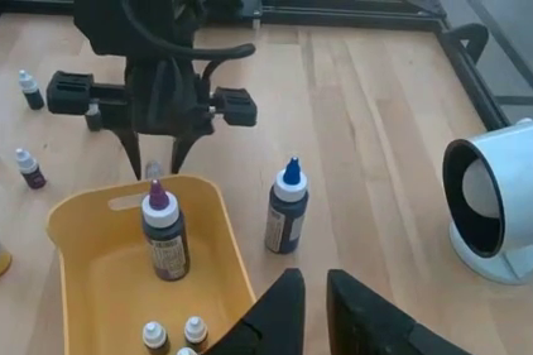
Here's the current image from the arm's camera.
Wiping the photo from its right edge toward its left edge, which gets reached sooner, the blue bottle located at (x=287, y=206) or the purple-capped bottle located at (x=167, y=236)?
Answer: The blue bottle.
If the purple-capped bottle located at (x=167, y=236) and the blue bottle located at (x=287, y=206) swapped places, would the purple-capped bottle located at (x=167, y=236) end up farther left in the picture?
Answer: No.
